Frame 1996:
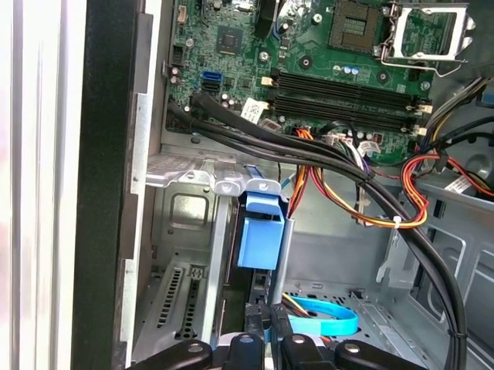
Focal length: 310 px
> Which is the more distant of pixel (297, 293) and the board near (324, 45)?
Pixel (297, 293).
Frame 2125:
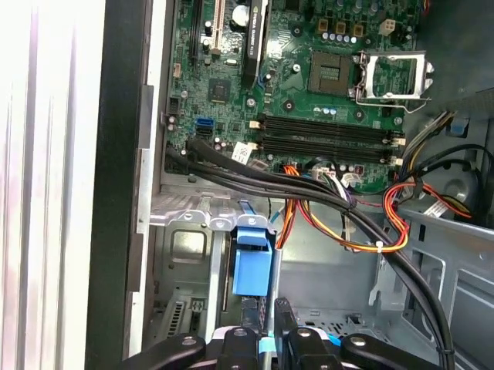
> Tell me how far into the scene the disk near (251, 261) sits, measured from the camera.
17.8 cm.
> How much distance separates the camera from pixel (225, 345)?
10.0 cm.
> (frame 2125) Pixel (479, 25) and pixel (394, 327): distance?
28.6 cm.
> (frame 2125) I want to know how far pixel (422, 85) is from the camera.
29.5 cm.
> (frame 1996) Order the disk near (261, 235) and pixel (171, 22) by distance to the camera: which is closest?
The disk near (261, 235).
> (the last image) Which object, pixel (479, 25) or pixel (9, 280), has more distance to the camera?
Pixel (9, 280).
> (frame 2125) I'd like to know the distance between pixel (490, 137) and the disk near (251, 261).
32.9 cm.
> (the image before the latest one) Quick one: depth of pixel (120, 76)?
12.2 cm.
